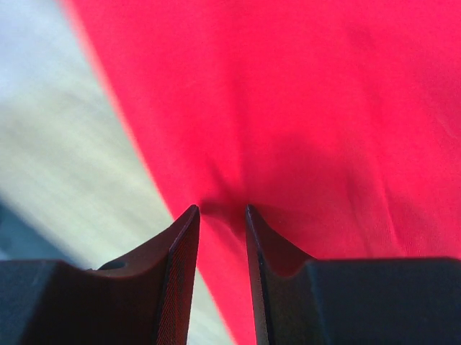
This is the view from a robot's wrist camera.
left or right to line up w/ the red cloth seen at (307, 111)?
From what I can see, right.

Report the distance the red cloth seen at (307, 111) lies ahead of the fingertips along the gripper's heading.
The red cloth seen at (307, 111) is 0.011 metres ahead.

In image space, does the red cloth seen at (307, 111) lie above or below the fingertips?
In the picture, the red cloth seen at (307, 111) is above the fingertips.

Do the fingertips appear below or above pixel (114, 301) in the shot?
The fingertips appear above pixel (114, 301) in the shot.

